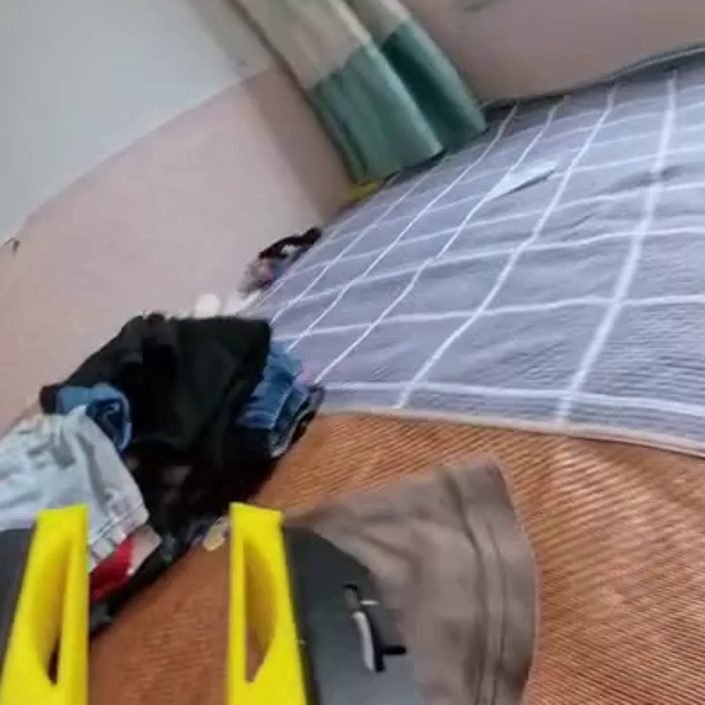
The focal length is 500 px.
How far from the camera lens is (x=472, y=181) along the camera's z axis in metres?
1.516

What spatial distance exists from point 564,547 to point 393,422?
0.317 meters

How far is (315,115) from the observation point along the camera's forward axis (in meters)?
2.315

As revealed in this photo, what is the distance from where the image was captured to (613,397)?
0.550 metres

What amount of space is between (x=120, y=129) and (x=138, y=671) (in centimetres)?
184.2

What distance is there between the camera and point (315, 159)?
228.4 centimetres

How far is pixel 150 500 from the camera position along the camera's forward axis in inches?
26.18

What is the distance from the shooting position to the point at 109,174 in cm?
166.8

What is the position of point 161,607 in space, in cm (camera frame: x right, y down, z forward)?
(-24.7, 33.7, 57.3)

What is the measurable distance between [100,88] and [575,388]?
6.196ft

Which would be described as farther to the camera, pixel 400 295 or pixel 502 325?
pixel 400 295

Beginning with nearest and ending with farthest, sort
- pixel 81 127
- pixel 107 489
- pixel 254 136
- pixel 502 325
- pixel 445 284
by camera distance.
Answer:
pixel 107 489 → pixel 502 325 → pixel 445 284 → pixel 81 127 → pixel 254 136

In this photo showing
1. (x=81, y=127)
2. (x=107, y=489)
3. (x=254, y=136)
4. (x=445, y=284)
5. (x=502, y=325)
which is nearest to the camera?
(x=107, y=489)

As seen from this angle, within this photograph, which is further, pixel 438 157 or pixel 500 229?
pixel 438 157

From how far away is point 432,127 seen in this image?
2006 millimetres

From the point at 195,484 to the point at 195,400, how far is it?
5.79 inches

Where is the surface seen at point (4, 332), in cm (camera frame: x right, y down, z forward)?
(-108.1, -13.3, 136.8)

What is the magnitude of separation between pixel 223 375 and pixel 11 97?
157.3 cm

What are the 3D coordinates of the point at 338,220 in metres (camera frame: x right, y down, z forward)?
(-0.037, -0.524, 2.058)

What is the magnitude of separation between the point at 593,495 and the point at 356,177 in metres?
2.043

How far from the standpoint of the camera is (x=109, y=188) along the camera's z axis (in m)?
1.662

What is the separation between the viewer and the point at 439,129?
6.552ft
